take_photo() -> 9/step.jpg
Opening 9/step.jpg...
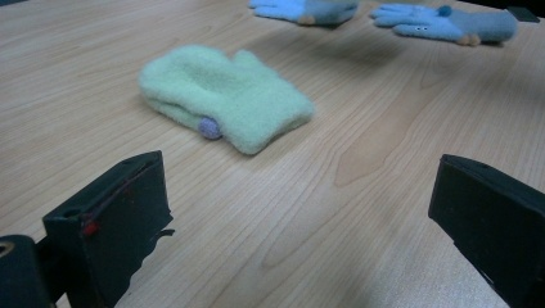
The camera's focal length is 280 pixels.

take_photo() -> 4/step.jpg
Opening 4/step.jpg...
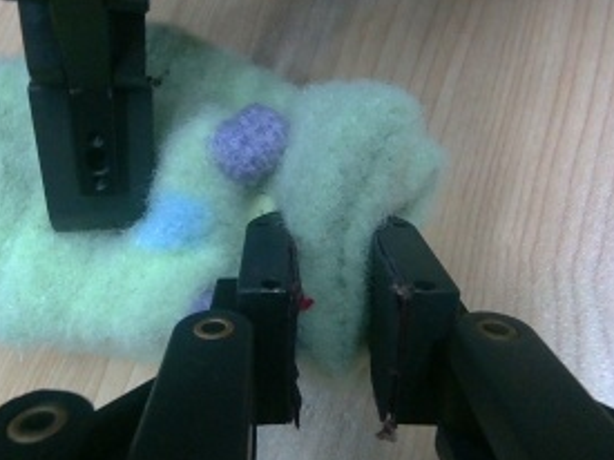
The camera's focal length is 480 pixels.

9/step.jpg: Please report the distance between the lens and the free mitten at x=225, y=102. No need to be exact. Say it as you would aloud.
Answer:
Seventeen centimetres.
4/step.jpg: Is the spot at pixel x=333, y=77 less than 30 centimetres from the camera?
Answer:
Yes.
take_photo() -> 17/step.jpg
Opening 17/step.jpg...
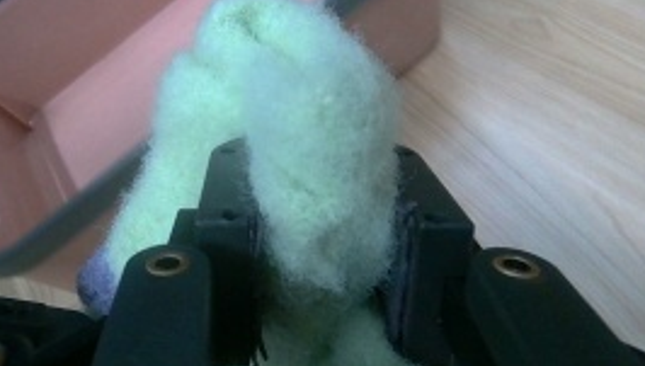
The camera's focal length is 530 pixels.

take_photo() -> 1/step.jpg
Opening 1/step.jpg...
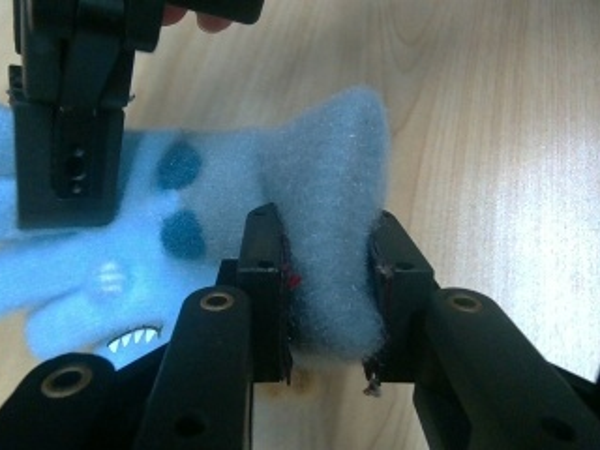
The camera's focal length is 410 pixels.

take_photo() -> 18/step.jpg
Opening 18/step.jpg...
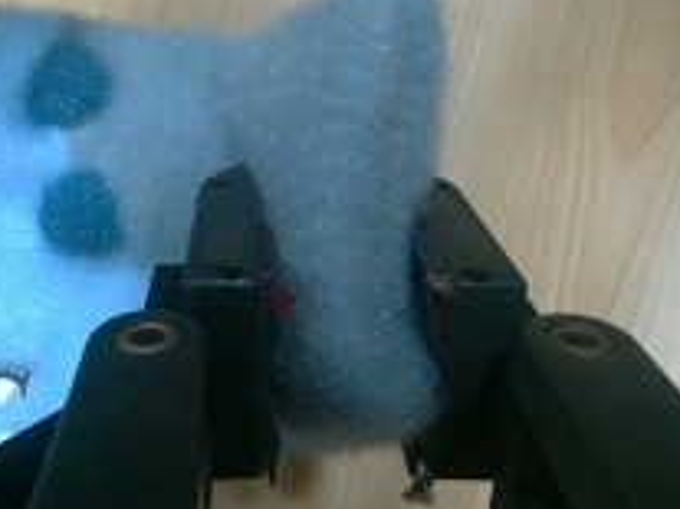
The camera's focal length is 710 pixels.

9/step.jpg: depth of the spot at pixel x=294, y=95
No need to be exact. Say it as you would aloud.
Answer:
Eighteen centimetres.
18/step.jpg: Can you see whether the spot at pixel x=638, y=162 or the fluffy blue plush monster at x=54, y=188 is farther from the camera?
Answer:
The spot at pixel x=638, y=162.
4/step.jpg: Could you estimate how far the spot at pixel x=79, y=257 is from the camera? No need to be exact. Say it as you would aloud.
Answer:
Eleven centimetres.
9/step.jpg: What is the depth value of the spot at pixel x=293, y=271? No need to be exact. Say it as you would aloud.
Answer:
Twelve centimetres.
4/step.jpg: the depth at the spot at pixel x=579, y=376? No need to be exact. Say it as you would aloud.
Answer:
Eleven centimetres.
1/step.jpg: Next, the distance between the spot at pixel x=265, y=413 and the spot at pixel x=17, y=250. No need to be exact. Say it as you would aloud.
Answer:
Ten centimetres.
